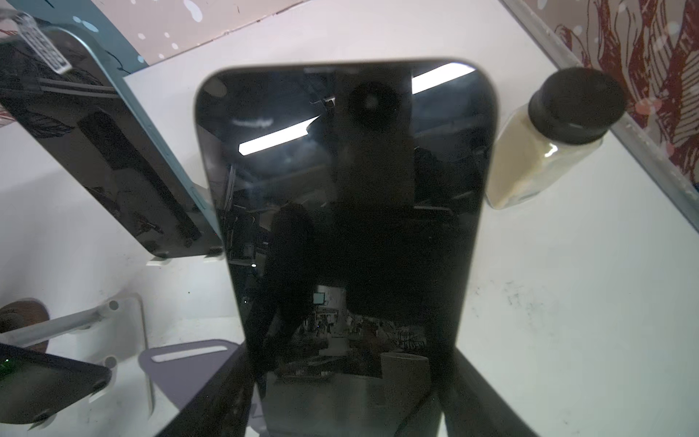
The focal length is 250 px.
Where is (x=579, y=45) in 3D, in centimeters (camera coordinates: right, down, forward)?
(29.5, -20.2, 31.3)

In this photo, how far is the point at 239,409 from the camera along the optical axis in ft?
0.270

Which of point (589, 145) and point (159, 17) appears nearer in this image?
point (589, 145)

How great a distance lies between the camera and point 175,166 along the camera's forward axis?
15.4 centimetres

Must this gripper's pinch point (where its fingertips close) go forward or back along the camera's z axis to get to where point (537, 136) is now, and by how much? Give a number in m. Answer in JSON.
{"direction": "forward", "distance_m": 0.057}

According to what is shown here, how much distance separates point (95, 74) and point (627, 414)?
1.234 ft

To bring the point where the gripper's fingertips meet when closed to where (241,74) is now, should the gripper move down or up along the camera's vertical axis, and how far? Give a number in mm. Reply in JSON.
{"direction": "up", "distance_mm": 80}

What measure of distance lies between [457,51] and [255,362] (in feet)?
1.166

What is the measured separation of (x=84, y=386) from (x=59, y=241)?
0.208 metres

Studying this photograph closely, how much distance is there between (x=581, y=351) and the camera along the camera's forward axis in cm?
18.5

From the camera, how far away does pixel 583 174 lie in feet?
0.746

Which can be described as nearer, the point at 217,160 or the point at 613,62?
the point at 217,160

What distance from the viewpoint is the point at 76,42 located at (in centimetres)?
11.1

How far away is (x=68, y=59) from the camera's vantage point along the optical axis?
11.5 centimetres

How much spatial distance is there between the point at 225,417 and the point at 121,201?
0.166m

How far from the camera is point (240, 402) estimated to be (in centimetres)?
8.3

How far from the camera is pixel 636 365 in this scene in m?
0.178

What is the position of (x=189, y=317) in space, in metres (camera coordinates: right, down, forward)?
(-0.155, 0.094, 0.239)

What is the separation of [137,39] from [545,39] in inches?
23.77

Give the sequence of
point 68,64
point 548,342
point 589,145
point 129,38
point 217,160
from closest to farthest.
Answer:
point 217,160 < point 68,64 < point 589,145 < point 548,342 < point 129,38

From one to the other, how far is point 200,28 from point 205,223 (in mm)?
378

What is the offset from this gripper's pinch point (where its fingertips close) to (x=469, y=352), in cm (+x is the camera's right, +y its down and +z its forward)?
(9.8, 5.3, 10.2)

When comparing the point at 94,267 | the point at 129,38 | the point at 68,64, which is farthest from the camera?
the point at 129,38

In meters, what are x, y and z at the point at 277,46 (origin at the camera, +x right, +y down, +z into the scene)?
(-0.101, -0.225, 0.349)

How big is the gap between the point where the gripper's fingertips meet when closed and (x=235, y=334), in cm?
17.8

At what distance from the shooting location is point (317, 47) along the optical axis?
0.335 m

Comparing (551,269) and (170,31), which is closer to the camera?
(551,269)
